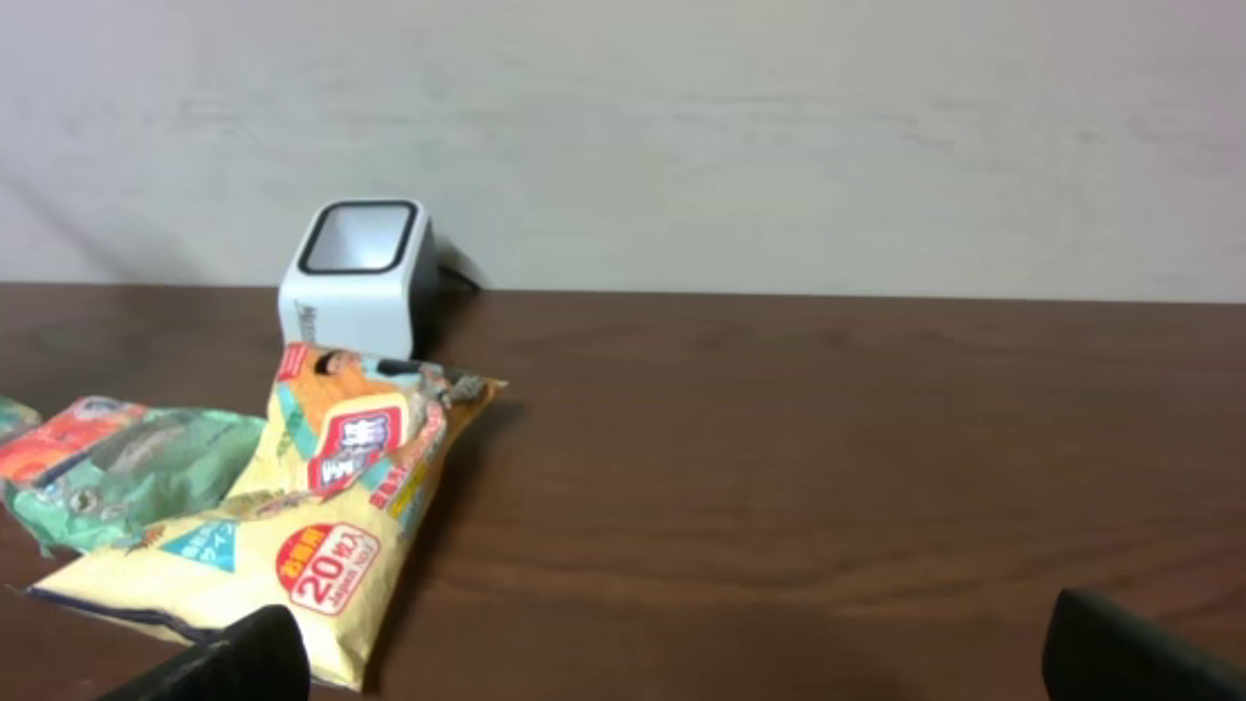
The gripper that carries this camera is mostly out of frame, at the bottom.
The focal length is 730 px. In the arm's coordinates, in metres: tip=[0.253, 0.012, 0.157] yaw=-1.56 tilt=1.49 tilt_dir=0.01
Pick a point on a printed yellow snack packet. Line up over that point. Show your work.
Printed yellow snack packet: pixel (299, 547)
Where the gripper would land: below the picture
Gap right in the picture ≈ -0.145 m
Gap up in the picture ≈ 0.158 m
Picture right, in the arm's axes = (cos(yaw), sin(yaw)) = (cos(-1.56), sin(-1.56)) = (0.011, -1.000)
Picture up, in the arm's axes = (-sin(yaw), cos(yaw)) = (1.000, 0.011)
Move = gap right × picture right + gap up × picture up = -0.145 × (0.011, -1.000) + 0.158 × (1.000, 0.011) = (0.156, 0.147) m
Goal = tip + move = (0.253, 0.012) + (0.156, 0.147) = (0.409, 0.159) m
Distance to move = √(0.156² + 0.147²) = 0.214 m
Lined up before the move (within 0.02 m)? 0.214 ≥ 0.02, so no
